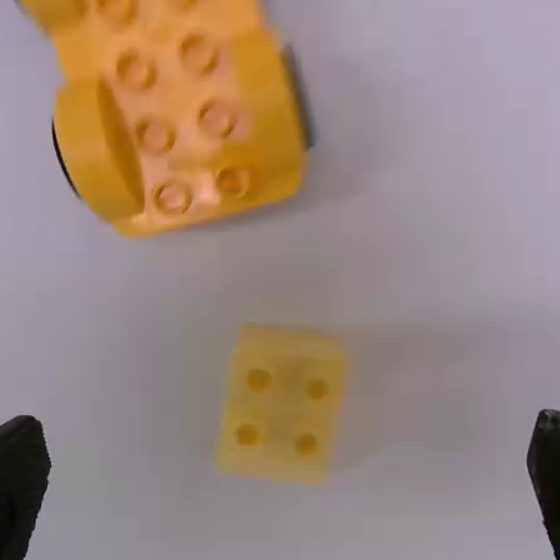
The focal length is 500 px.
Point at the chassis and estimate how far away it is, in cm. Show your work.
Position in the image: (165, 112)
Edge pixels: (57, 95), (274, 33)
Apparent size = √((274 − 57)² + (95 − 33)²) = 226 px
Real size ≈ 5.4 cm
Depth = focal length × real size ÷ apparent size = 500 × 5.4 ÷ 226 = 11.9 cm
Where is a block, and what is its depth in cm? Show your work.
Position in the image: (280, 404)
Edge pixels: (272, 478), (295, 330)
Apparent size = √((295 − 272)² + (478 − 330)²) = 150 px
Real size ≈ 4.5 cm
Depth = focal length × real size ÷ apparent size = 500 × 4.5 ÷ 150 = 15.0 cm
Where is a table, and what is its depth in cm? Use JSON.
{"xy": [487, 328], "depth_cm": 16.0}
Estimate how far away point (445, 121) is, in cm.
14.9
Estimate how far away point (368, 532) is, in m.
0.172
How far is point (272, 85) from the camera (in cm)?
11.7
